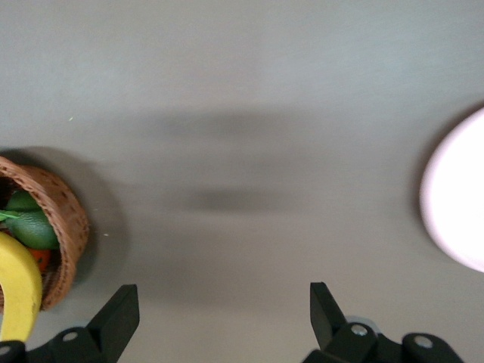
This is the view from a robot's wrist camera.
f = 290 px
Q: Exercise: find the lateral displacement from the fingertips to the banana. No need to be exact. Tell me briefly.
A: Just about 26 cm to the left.
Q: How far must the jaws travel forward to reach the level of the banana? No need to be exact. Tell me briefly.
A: 18 cm from the fingertips.
